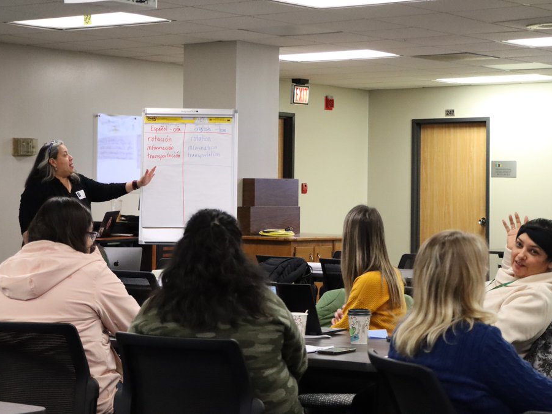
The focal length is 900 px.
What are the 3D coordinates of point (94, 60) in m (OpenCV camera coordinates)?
(-1.88, -1.52, 9.25)

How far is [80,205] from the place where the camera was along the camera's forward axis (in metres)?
3.34

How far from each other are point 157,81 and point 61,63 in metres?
1.26

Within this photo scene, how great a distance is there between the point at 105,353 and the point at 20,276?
40cm

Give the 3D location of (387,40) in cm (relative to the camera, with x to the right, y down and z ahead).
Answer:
(102, -151, 818)

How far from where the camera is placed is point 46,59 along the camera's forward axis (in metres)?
8.83

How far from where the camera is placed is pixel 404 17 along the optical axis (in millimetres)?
7011

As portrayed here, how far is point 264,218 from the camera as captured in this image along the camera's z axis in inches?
340

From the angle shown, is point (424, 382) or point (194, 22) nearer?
point (424, 382)

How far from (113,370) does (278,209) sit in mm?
5628

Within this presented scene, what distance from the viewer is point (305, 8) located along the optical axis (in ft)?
22.0

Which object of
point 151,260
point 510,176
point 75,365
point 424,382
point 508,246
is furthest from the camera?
point 510,176

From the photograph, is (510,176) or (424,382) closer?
(424,382)

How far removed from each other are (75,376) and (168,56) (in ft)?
22.4

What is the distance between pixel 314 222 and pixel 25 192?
6.27 m

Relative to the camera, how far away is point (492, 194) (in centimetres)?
1179

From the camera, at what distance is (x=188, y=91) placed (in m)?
8.57

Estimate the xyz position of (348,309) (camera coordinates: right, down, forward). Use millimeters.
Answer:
(311, 439, 3858)

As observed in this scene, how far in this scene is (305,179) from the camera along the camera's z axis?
11747 mm

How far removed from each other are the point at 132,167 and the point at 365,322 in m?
6.67

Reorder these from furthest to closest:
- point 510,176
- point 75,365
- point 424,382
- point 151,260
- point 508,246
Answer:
point 510,176, point 151,260, point 508,246, point 75,365, point 424,382

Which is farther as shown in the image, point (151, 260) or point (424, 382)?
point (151, 260)

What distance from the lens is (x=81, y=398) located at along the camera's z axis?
288 centimetres
